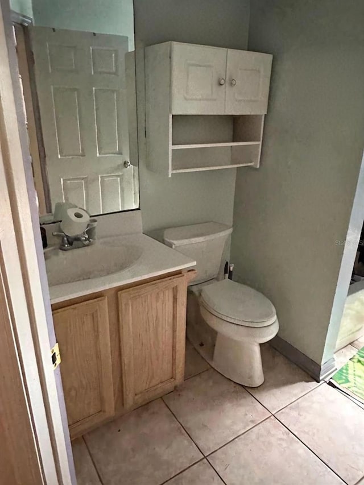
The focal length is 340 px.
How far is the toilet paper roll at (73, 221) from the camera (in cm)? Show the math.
Edge pixels: (60, 222), (89, 221)
Actual span ~ 13.5 cm
Apparent span = sqrt((89 - 60)**2 + (222 - 221)**2) = 29 px
Distance from the camera = focal length * actual span / apparent span = 340 * 13.5 / 29 = 158.3 cm
